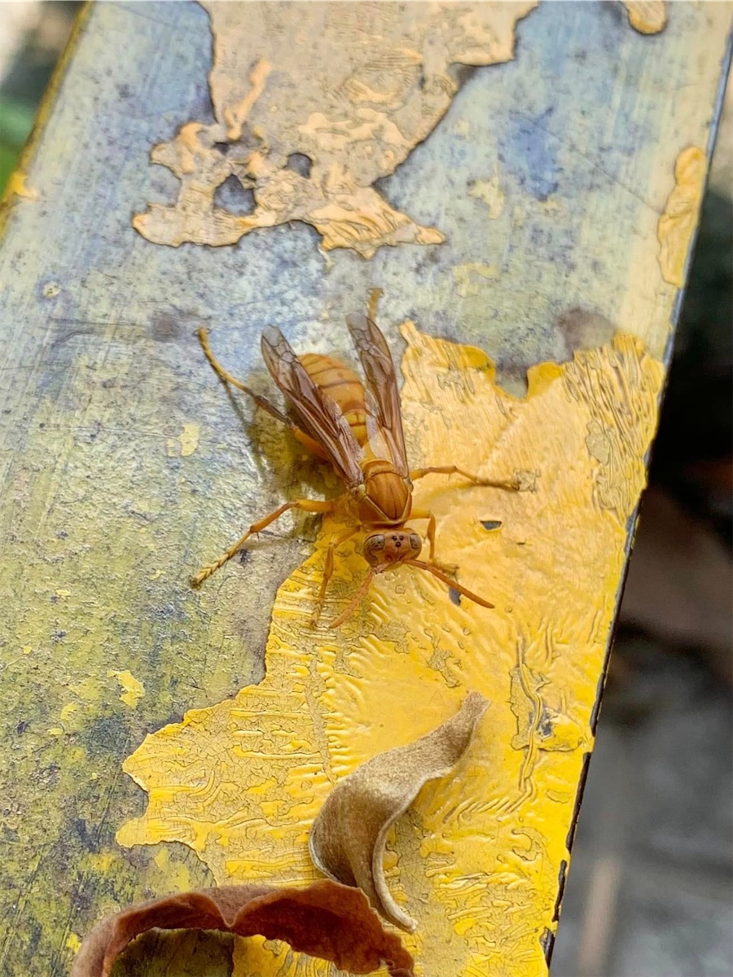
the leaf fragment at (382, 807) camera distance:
128 mm
